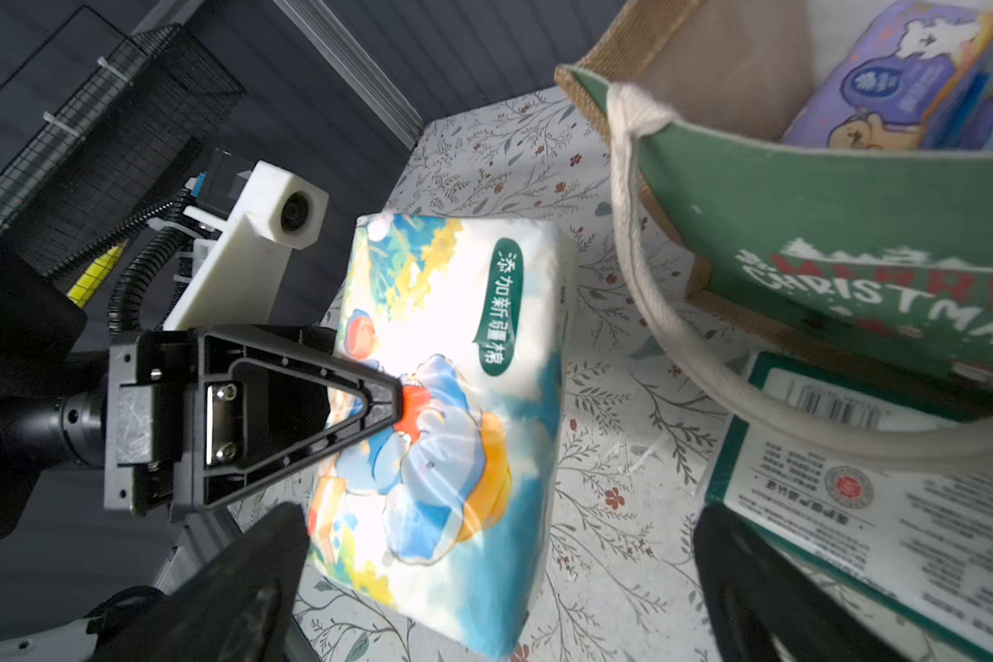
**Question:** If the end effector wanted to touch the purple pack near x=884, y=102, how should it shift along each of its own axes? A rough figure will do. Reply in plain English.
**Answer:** 188 millimeters right, 80 millimeters up and 158 millimeters forward, relative to the hand.

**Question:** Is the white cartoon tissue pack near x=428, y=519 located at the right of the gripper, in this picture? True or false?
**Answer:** false

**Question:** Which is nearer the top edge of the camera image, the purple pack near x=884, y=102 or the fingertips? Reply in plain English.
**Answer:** The purple pack near x=884, y=102 is closer to the top edge than the fingertips.

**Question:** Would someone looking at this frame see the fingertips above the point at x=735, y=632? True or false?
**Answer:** True.

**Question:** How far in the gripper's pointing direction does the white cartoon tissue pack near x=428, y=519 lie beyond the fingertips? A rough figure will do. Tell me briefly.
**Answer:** The white cartoon tissue pack near x=428, y=519 is 34 millimeters ahead.

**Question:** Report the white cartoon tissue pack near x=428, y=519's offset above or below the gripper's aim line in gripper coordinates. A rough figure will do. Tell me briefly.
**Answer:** Go 45 millimeters down.

